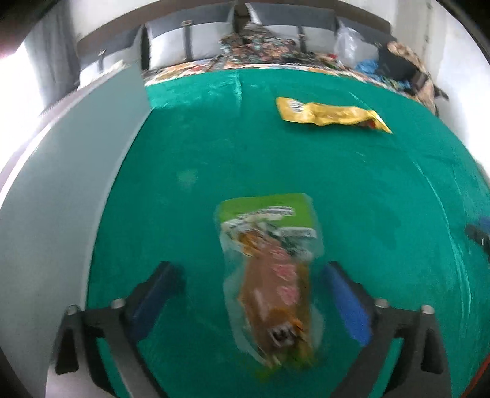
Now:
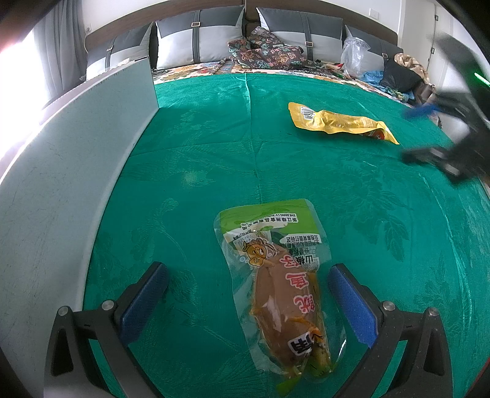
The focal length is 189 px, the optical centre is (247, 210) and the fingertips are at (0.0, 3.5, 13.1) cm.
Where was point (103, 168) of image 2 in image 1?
[100, 172]
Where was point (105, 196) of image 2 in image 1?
[103, 199]
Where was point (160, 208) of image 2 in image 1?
[157, 206]
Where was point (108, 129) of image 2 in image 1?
[103, 134]
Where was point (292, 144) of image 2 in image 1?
[283, 137]
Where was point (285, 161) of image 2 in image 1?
[277, 154]
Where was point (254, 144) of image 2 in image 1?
[247, 139]
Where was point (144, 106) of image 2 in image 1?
[137, 109]
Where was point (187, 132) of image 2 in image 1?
[180, 132]
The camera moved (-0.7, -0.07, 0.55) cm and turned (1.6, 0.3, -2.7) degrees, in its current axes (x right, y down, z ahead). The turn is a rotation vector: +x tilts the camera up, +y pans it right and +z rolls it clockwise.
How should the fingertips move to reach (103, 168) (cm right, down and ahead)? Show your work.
Same point in image 1: (100, 172)
Lens distortion: too large to triangulate
Depth by eye ≈ 13.8 cm
Right of the camera ≈ -13.6 cm
Down from the camera ≈ -4.0 cm
From the fingertips = (right, down, depth) - fingertips = (-13.6, -4.0, 13.8) - (0.0, 3.5, 13.1) = (-13.6, -7.5, 0.7) cm
Between the fingers? no
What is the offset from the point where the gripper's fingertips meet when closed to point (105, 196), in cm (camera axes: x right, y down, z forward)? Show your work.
Same point in image 1: (103, 199)
Lens distortion: too large to triangulate
Depth by eye ≈ 14.0 cm
Right of the camera ≈ -13.2 cm
Down from the camera ≈ -1.3 cm
From the fingertips = (right, down, depth) - fingertips = (-13.2, -1.3, 14.0) - (0.0, 3.5, 13.1) = (-13.2, -4.8, 0.9) cm
Between the fingers? no
